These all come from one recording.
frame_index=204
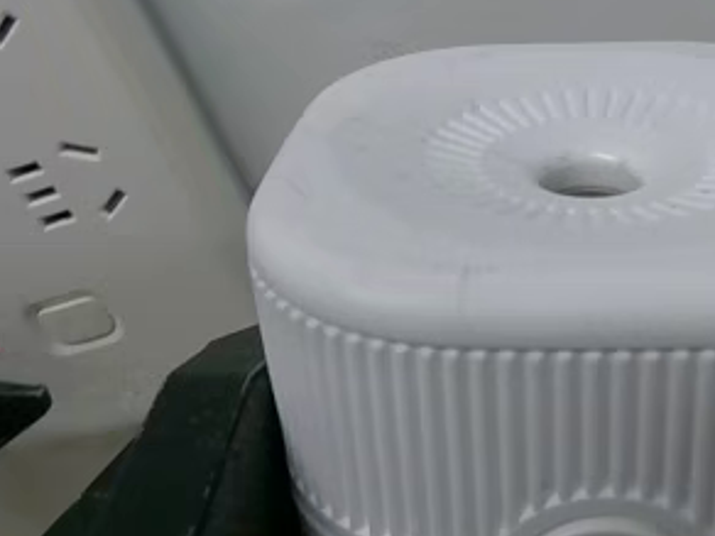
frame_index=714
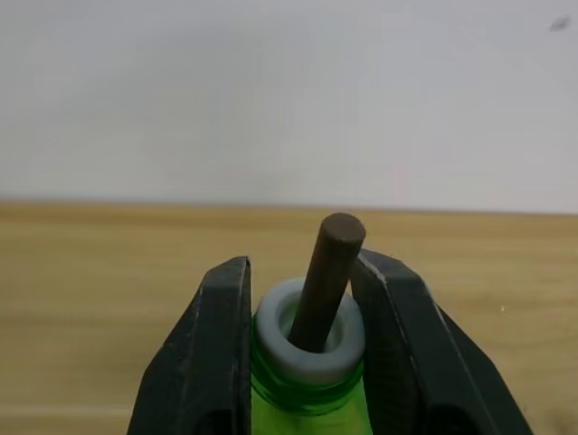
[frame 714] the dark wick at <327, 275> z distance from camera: 7.7 cm.
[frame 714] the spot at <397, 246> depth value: 22.2 cm.
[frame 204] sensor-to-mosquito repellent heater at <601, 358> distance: 6.1 cm.
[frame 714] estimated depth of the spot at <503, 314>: 20.5 cm.
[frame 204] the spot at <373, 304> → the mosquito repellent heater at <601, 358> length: 1.5 cm.
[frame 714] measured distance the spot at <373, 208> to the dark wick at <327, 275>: 17.1 cm.
